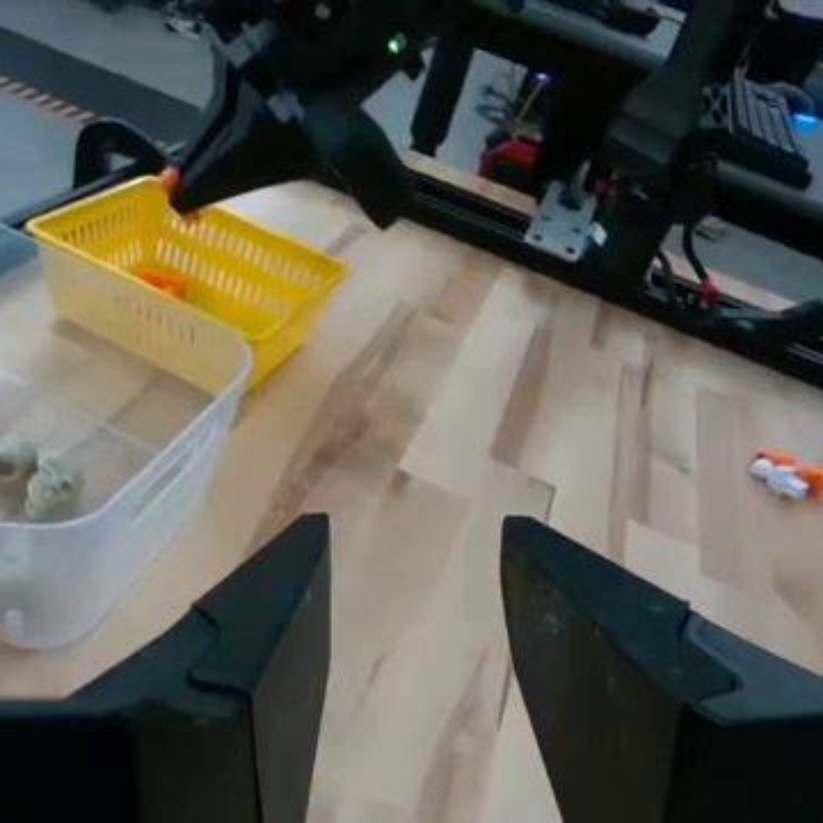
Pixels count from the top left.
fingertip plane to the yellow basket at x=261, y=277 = 0.379 metres
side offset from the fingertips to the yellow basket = left by 0.069 metres
